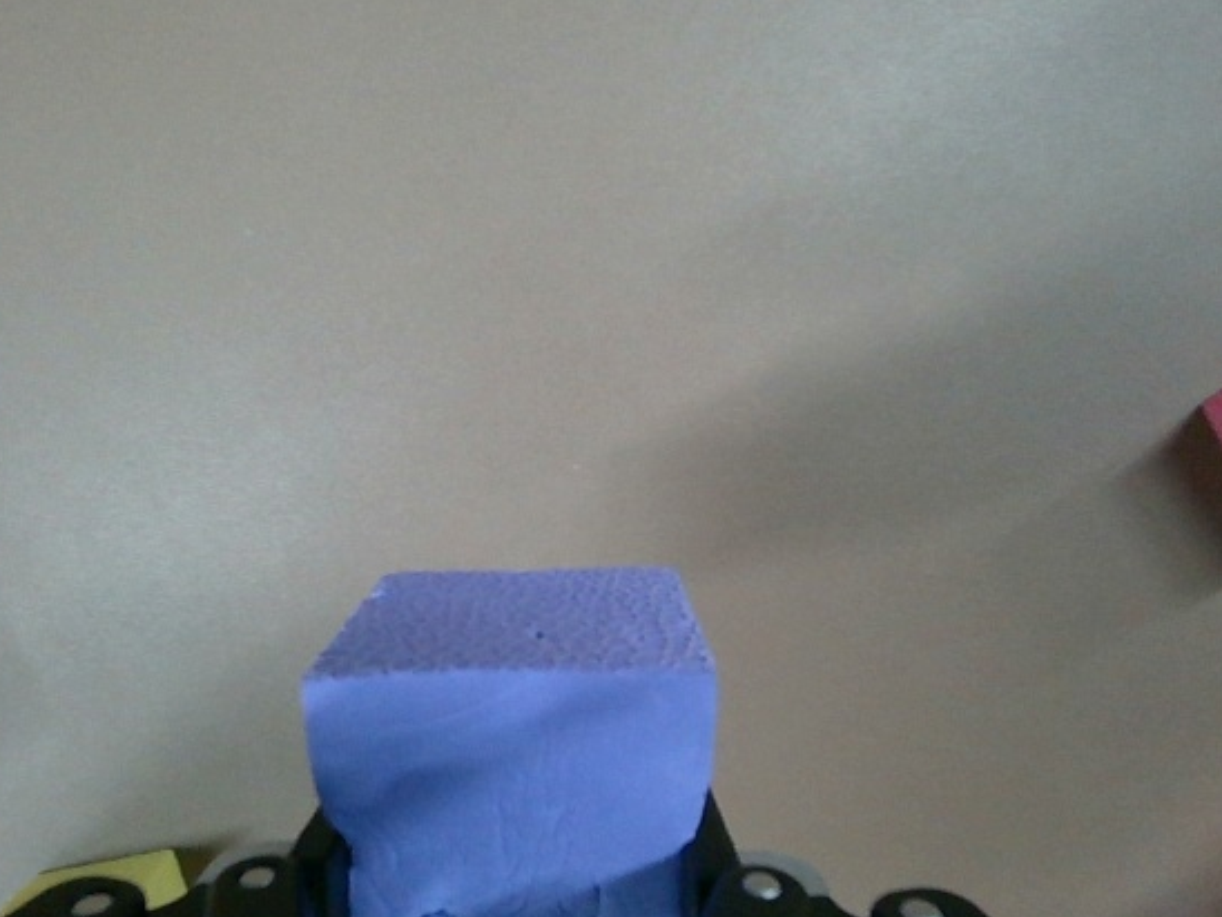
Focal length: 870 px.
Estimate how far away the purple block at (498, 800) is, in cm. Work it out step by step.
Physical span ≈ 5.6 cm
Edge pixels: (324, 805), (703, 796)
Span in pixels = √((703 − 324)² + (805 − 796)²) = 379 px
Depth = focal length × physical span / span in pixels = 870 × 5.6 / 379 = 12.9 cm
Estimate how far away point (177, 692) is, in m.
0.34
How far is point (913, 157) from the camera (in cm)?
30.0
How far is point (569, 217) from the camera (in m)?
0.30
